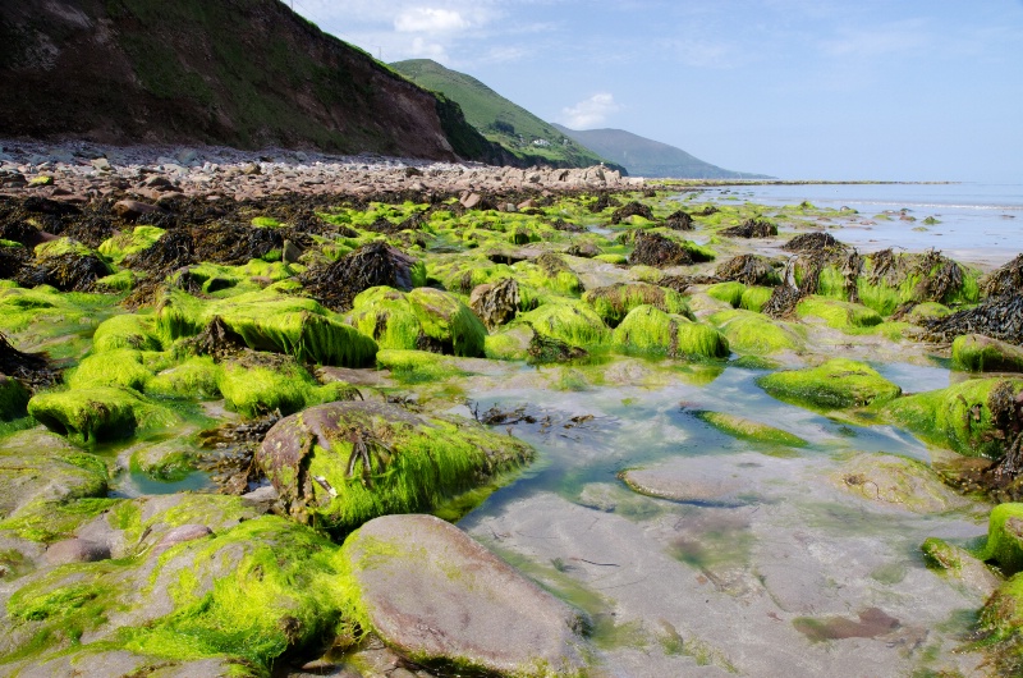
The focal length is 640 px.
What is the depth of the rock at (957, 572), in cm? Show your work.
Edge pixels: (923, 543), (997, 588)
Actual size ≈ 40.5 cm
Apparent size = √((997 − 923)² + (588 − 543)²) = 87 px
Depth = focal length × actual size ÷ apparent size = 640 × 40.5 ÷ 87 = 297.9 cm
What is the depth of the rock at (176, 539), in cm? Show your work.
Edge pixels: (150, 554), (212, 530)
Actual size ≈ 30.5 cm
Apparent size = √((212 − 150)² + (554 − 530)²) = 66 px
Depth = focal length × actual size ÷ apparent size = 640 × 30.5 ÷ 66 = 295.8 cm
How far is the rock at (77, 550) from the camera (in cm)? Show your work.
Edge pixels: (44, 554), (110, 550)
Actual size ≈ 30.1 cm
Apparent size = √((110 − 44)² + (554 − 550)²) = 66 px
Depth = focal length × actual size ÷ apparent size = 640 × 30.1 ÷ 66 = 291.9 cm
